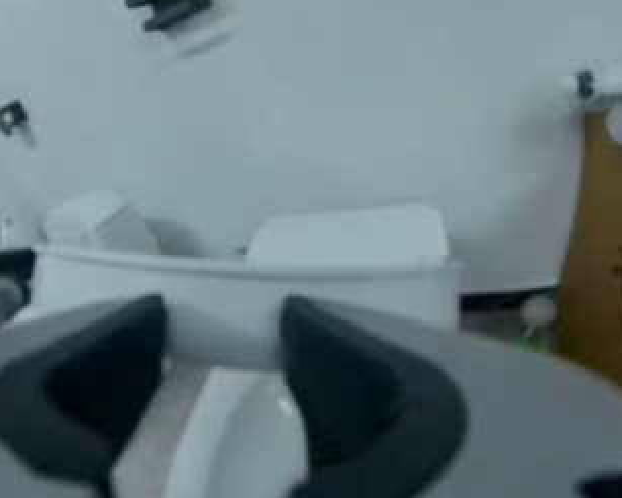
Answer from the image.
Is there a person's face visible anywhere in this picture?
No, there is no face in view.

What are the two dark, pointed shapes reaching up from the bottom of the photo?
They look like the black fingers of the gripper.

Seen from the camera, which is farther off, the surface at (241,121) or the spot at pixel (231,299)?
the surface at (241,121)

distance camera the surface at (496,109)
58.2 cm

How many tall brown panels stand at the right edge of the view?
Just one

